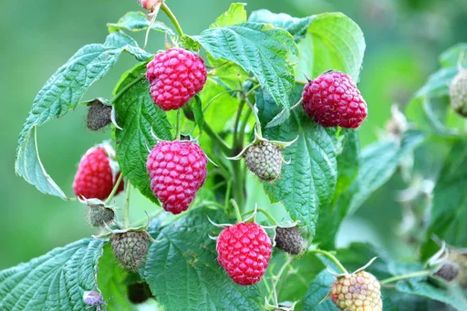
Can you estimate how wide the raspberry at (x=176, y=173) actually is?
17 mm
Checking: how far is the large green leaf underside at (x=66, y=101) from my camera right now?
326 mm
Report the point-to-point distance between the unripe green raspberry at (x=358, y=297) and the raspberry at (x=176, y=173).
73 mm
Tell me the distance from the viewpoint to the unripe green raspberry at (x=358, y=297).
337 mm
